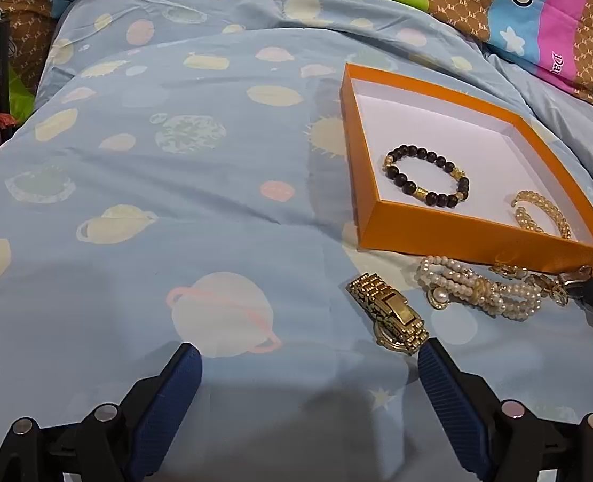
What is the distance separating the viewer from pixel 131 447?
6.0 cm

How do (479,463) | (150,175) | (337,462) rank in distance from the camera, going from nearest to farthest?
(479,463), (337,462), (150,175)

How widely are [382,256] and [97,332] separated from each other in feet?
0.457

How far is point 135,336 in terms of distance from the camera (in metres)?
0.118

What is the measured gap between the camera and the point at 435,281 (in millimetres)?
146

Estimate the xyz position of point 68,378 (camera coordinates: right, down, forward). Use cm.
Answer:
(-9.2, 5.4, 10.0)

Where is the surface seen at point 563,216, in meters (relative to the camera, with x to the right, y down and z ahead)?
(0.235, -0.025, 0.218)

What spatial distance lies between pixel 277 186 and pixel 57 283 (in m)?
0.132

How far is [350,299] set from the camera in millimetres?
144

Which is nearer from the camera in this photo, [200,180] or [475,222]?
[475,222]

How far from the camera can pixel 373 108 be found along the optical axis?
0.915ft

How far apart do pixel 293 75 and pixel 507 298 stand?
282 millimetres

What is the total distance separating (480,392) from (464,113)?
0.311 m

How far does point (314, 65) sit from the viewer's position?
336 millimetres

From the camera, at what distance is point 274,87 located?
0.921 ft

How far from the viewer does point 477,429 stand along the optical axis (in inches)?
2.50

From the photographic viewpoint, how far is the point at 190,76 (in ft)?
0.926

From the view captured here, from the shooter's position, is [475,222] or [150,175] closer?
[475,222]

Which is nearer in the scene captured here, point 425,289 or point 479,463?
point 479,463

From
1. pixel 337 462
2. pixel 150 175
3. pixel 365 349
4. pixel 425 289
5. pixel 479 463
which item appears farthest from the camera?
pixel 150 175

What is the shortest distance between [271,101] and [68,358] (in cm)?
23.7

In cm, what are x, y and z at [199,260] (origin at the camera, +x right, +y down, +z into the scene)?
(-4.5, 0.9, 14.8)

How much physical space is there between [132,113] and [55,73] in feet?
1.051
